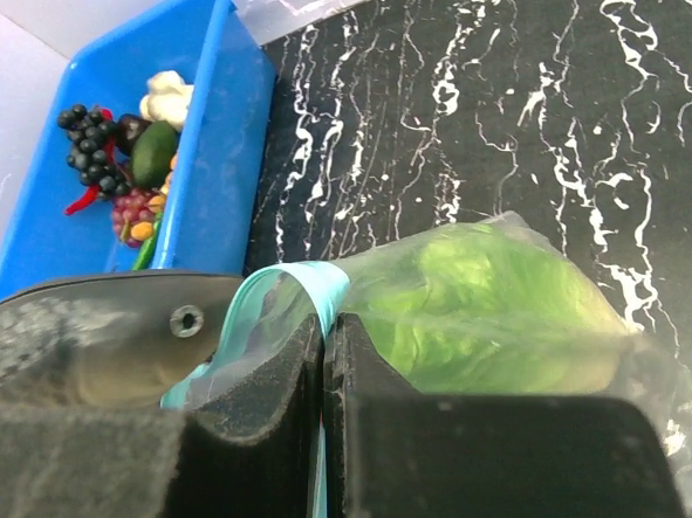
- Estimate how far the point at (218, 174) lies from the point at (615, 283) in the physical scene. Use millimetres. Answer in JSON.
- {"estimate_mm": 366}
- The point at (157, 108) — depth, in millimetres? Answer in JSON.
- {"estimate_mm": 686}
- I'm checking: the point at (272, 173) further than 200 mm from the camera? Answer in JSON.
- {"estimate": true}
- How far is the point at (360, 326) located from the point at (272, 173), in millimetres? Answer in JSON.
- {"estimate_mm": 474}
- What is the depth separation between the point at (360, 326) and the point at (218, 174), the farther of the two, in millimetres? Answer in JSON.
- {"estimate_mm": 376}
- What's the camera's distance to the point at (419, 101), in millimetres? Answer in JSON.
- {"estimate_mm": 505}
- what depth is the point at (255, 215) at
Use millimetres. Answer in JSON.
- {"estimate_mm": 571}
